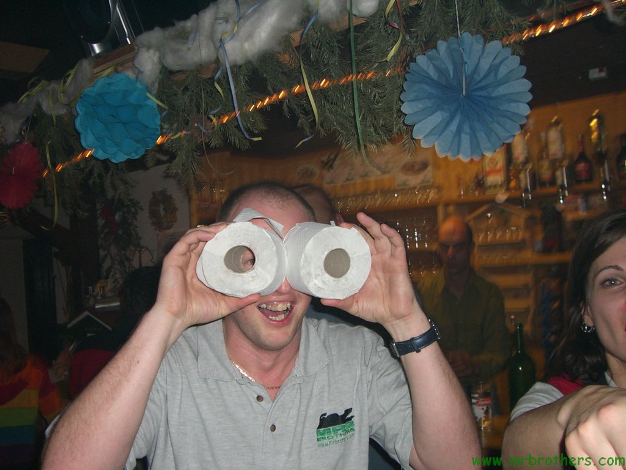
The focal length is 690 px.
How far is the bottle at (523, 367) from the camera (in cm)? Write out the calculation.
Edges: (515, 324), (515, 405)
Real size ≈ 29.4 cm
Size in pixels = 405 - 324 = 81 px
Distance from the camera = focal length * real size / size in pixels = 690 * 29.4 / 81 = 250.4 cm
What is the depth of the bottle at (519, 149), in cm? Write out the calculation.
Edges: (518, 132), (522, 165)
Real size ≈ 16.9 cm
Size in pixels = sqrt((522 - 518)^2 + (165 - 132)^2) = 33 px
Distance from the camera = focal length * real size / size in pixels = 690 * 16.9 / 33 = 353.4 cm
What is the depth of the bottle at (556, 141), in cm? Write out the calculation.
Edges: (553, 117), (558, 160)
Real size ≈ 21.4 cm
Size in pixels = sqrt((558 - 553)^2 + (160 - 117)^2) = 43 px
Distance from the camera = focal length * real size / size in pixels = 690 * 21.4 / 43 = 343.4 cm
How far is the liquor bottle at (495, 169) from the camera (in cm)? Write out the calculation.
Edges: (495, 151), (498, 191)
Real size ≈ 21.1 cm
Size in pixels = sqrt((498 - 495)^2 + (191 - 151)^2) = 40 px
Distance from the camera = focal length * real size / size in pixels = 690 * 21.1 / 40 = 364.0 cm
